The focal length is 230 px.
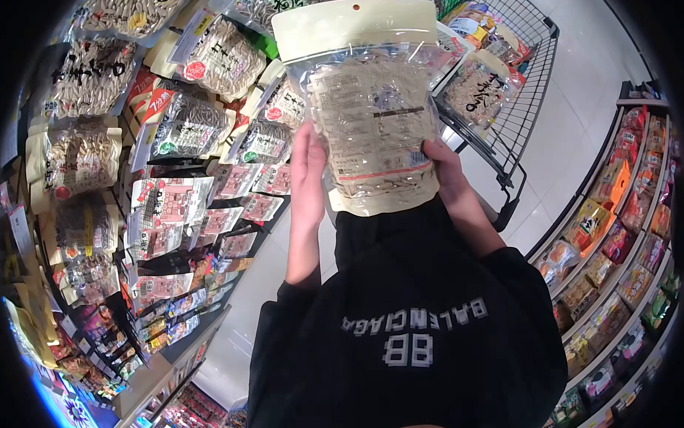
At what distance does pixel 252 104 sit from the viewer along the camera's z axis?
56.0 centimetres

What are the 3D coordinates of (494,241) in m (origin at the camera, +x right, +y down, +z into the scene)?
(0.265, 0.046, 0.328)

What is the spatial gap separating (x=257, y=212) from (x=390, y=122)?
1.02 m

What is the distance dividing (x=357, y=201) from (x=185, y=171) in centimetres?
52.8

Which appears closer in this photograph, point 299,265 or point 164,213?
point 299,265

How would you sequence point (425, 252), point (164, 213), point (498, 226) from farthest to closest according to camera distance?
1. point (164, 213)
2. point (498, 226)
3. point (425, 252)

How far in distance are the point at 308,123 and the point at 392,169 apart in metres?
0.12

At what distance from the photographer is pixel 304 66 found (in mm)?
225

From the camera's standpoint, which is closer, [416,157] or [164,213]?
[416,157]

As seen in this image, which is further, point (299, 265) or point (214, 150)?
point (214, 150)

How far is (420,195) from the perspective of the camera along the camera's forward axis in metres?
0.31

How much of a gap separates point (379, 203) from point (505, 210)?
0.34m

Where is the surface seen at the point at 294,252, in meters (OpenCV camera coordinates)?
(-0.071, 0.056, 0.331)

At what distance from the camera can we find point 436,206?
0.41 meters

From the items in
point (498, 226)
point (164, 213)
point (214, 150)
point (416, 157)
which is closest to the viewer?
point (416, 157)

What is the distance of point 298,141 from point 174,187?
1.432ft

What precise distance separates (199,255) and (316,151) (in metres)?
1.08

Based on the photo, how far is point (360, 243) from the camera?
481 mm

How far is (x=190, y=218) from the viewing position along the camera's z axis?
588 millimetres

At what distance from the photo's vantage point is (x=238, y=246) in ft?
4.54

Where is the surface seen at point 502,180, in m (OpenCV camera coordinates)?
(0.365, -0.081, 0.420)

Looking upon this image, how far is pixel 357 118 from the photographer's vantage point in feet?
0.80

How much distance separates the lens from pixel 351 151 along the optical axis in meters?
0.27
